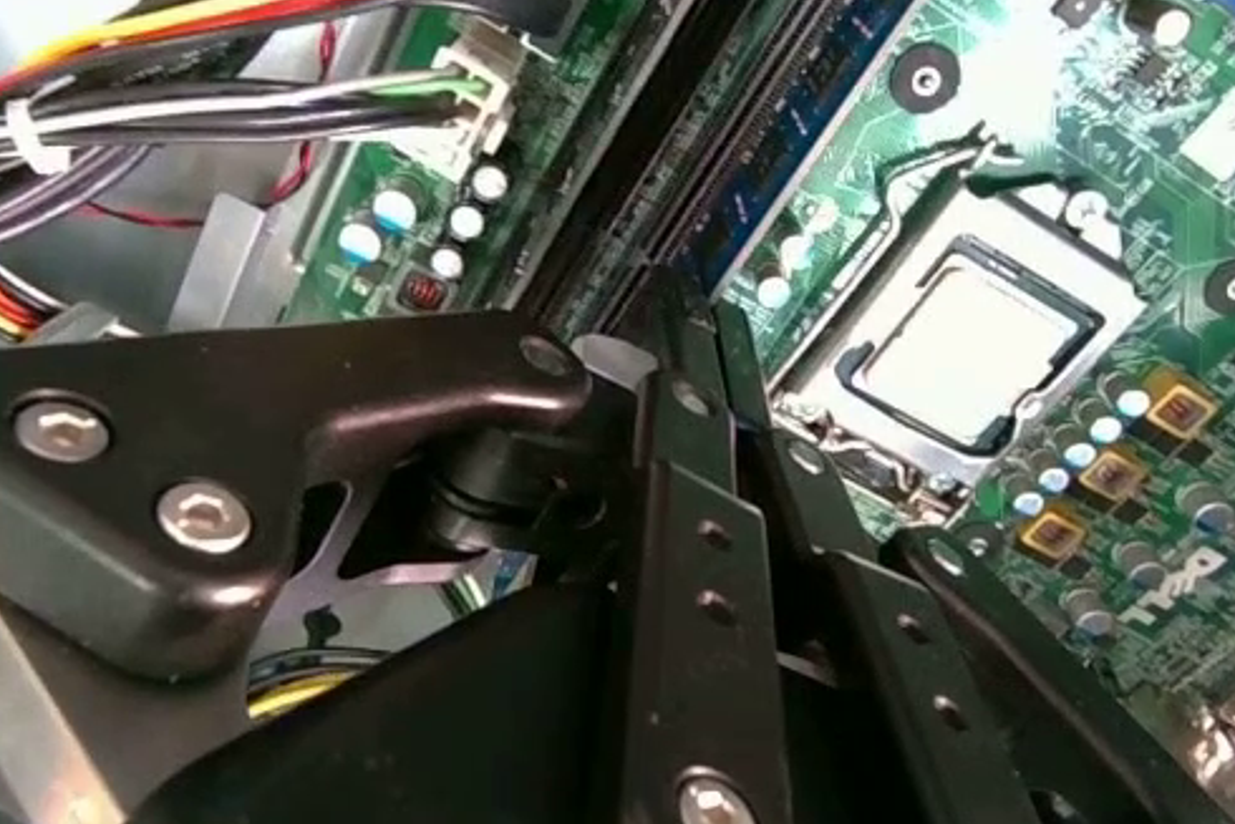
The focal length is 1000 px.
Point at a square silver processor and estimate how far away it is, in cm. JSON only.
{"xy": [979, 318], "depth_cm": 18.9}
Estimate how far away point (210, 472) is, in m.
0.078
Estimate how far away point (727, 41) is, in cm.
16.5
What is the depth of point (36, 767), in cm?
6.9
